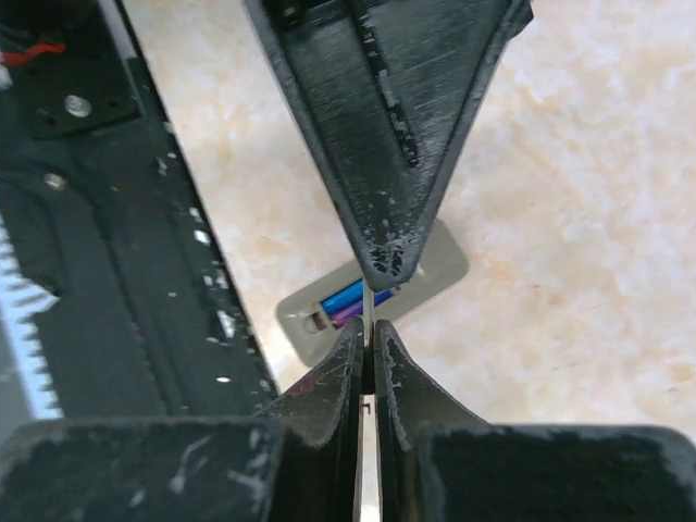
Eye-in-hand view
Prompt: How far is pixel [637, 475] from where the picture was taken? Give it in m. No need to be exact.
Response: 0.03 m

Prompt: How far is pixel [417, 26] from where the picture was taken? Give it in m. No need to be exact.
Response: 0.11 m

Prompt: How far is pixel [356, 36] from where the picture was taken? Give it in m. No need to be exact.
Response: 0.11 m

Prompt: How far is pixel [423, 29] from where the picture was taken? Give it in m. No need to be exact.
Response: 0.11 m

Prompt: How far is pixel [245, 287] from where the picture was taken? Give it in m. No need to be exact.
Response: 0.32 m

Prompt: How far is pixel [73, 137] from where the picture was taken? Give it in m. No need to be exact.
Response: 0.33 m

